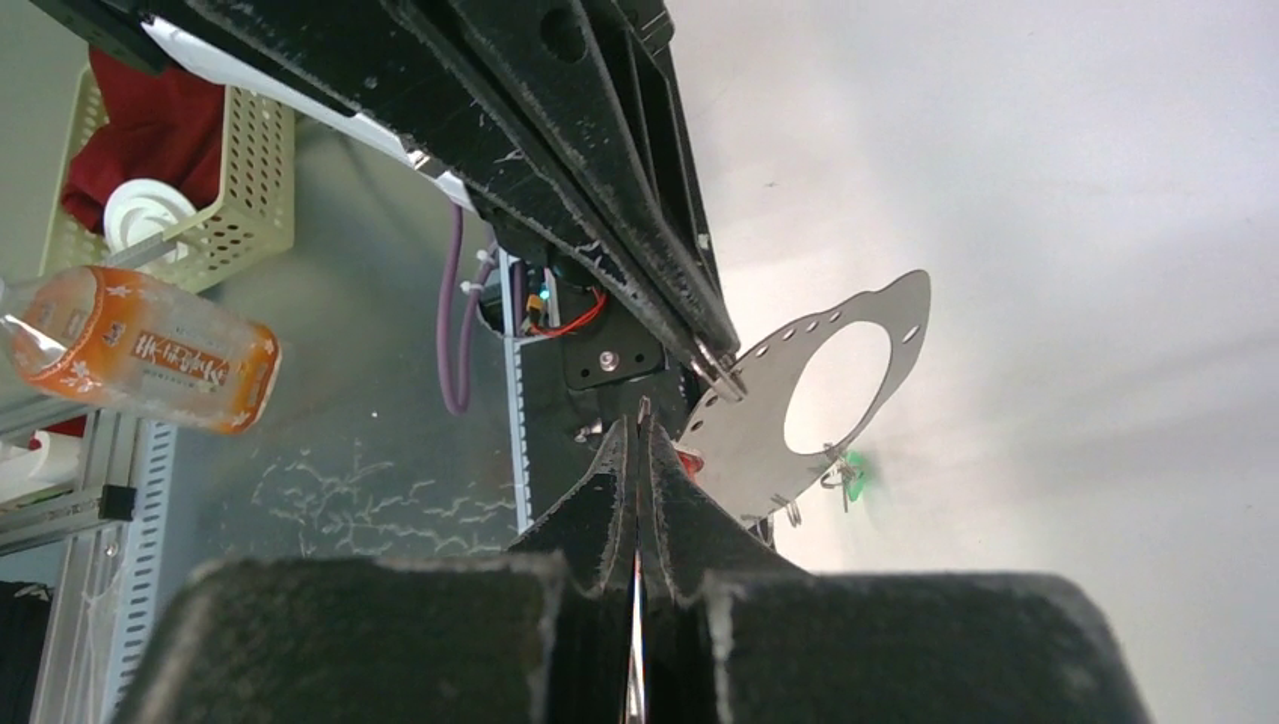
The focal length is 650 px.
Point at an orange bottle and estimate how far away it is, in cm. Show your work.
Pixel: (125, 346)
Edge pixels: (120, 409), (150, 277)
Size in the image = √((150 − 120)² + (409 − 277)²) = 135 px
Physical size ≈ 9.4 cm
Depth = focal length × physical size / size in the image = 650 × 9.4 / 135 = 45.3 cm
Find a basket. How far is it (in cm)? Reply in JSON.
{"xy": [237, 230], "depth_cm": 55.8}
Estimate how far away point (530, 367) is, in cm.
47.1
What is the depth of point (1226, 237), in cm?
35.4
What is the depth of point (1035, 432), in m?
0.356
